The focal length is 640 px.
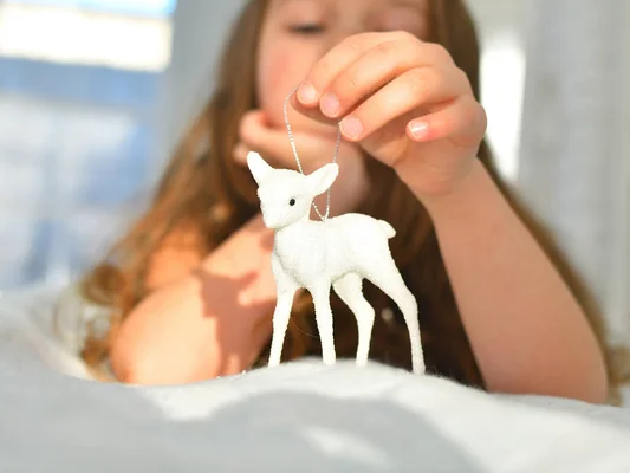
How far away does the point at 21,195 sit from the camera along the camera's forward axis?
2.47m

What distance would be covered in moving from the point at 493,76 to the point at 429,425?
1307 mm

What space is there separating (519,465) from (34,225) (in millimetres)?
2493

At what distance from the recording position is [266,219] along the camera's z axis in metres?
0.32

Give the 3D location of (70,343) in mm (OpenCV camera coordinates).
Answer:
(-246, 108, 652)

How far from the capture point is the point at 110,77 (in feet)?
8.38

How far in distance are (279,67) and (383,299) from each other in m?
0.26

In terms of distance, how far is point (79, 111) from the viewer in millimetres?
2548

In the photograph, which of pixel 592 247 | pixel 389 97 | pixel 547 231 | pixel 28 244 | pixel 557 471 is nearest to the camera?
pixel 557 471

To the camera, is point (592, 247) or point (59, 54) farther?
point (59, 54)

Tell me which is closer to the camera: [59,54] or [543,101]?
[543,101]

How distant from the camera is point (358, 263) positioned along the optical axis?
0.33 m

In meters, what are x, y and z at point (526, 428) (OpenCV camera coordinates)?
(0.08, 0.07, 0.25)

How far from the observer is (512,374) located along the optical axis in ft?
1.46

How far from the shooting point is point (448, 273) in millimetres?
453

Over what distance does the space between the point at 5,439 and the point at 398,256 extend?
0.77ft

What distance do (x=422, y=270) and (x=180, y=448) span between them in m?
0.26

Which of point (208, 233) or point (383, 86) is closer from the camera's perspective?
point (383, 86)

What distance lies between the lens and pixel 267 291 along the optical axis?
0.46m

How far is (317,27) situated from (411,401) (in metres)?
0.36

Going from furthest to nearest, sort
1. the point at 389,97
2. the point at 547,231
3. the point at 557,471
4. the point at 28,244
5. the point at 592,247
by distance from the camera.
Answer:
the point at 28,244
the point at 592,247
the point at 547,231
the point at 389,97
the point at 557,471

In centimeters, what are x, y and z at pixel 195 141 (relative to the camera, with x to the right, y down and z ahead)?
(-15, -12, 83)

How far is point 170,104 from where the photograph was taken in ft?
8.44
